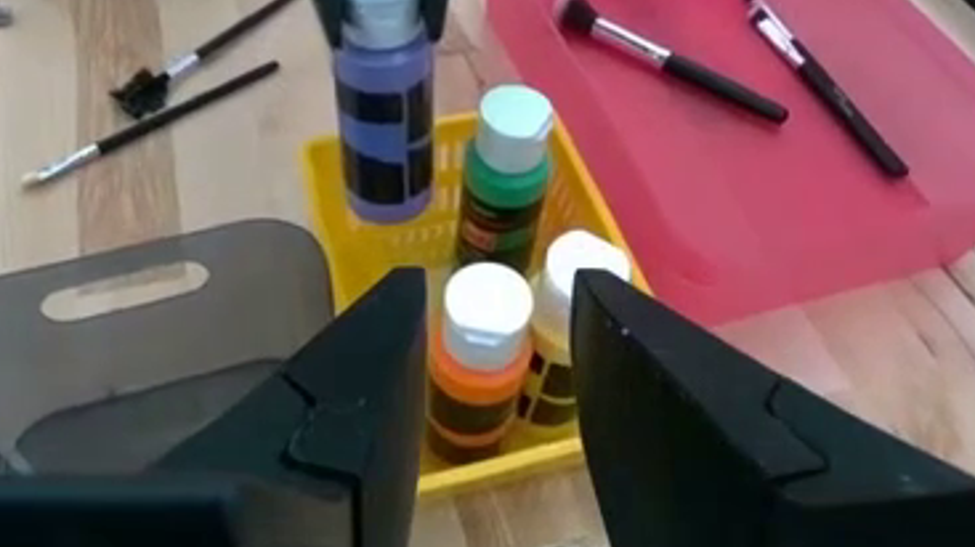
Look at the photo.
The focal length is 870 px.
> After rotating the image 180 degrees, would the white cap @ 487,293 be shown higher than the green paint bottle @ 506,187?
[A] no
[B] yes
B
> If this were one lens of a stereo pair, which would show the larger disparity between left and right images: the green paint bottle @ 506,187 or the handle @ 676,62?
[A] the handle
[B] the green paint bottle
B
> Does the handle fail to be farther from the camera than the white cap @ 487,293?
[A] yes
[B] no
B
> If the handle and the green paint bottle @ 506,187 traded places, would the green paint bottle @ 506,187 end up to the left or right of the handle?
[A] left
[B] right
B
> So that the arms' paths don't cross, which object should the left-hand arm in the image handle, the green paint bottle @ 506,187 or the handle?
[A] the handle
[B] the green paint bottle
B
